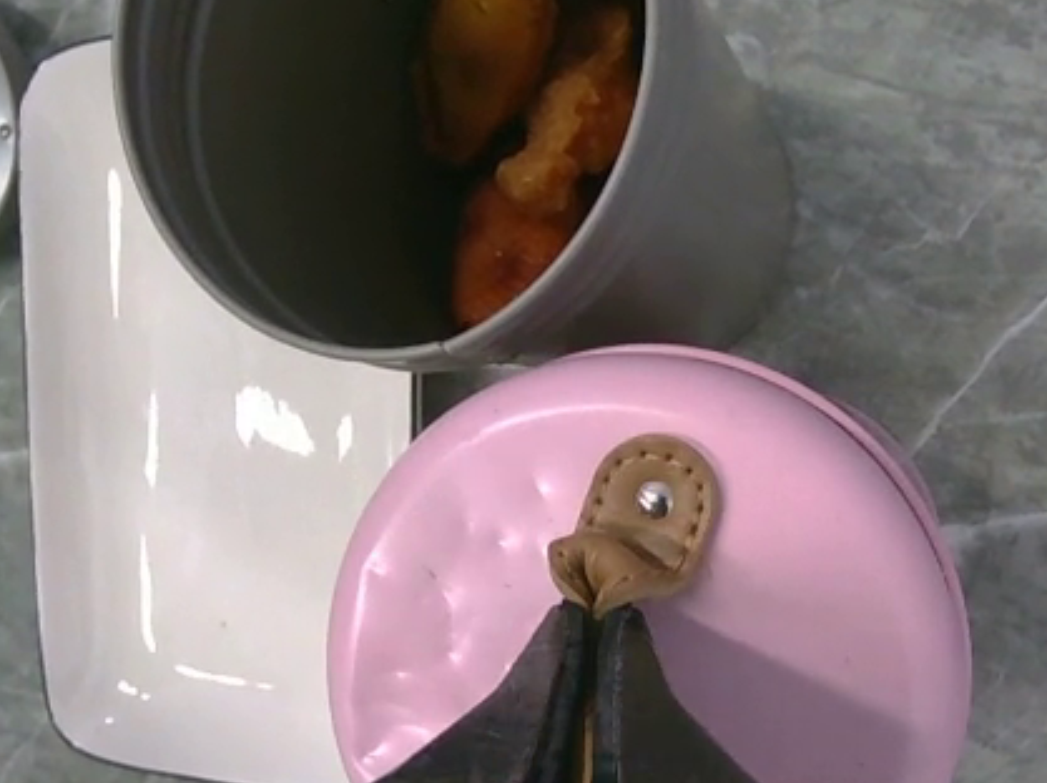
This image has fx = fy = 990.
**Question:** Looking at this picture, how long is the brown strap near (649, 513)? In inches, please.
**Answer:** 1 inch

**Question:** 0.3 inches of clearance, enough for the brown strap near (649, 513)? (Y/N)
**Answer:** N

